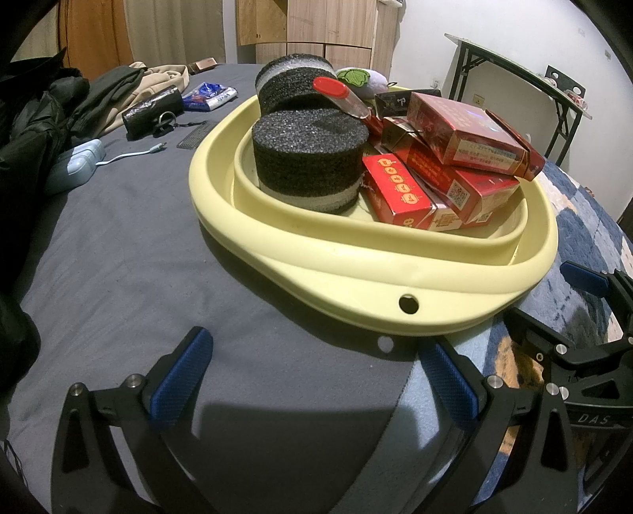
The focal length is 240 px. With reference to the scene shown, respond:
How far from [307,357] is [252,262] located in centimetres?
4.6

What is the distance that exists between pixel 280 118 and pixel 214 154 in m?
0.05

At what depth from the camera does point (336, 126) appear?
0.12m

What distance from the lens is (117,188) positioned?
0.17 metres

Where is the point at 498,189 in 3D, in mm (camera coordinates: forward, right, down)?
(99, 99, -38)

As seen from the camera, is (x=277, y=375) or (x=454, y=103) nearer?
(x=277, y=375)

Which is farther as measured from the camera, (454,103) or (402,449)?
(454,103)

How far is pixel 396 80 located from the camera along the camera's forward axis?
1518mm

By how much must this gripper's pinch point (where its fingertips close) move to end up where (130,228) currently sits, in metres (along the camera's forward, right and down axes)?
(0.010, -0.133, -0.057)

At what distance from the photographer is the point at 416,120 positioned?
4.79 inches

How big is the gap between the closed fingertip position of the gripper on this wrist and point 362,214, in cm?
7.1

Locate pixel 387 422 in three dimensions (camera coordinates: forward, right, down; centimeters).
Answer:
(8.1, 3.1, 6.8)

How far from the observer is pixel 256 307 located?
111 millimetres

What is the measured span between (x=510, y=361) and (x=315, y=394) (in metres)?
0.10

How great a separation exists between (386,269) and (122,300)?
142 mm

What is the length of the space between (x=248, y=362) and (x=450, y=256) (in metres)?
0.10

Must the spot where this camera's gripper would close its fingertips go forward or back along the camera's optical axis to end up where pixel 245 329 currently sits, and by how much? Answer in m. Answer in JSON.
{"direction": "back", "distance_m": 0.026}

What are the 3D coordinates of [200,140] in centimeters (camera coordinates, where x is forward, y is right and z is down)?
(20.8, -11.4, -12.1)

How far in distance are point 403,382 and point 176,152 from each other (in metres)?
0.26

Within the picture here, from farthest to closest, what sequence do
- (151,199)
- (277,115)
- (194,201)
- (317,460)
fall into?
1. (151,199)
2. (277,115)
3. (194,201)
4. (317,460)

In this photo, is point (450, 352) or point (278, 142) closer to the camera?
point (450, 352)

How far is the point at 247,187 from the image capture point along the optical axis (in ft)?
0.39

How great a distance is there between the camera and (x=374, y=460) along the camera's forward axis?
0.230ft

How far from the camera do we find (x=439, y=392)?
0.265ft

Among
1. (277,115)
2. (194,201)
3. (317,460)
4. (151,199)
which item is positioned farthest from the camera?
(151,199)

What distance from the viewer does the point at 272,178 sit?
0.12 metres

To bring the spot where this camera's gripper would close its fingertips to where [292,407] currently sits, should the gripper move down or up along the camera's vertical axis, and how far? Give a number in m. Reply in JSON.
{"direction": "down", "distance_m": 0.025}
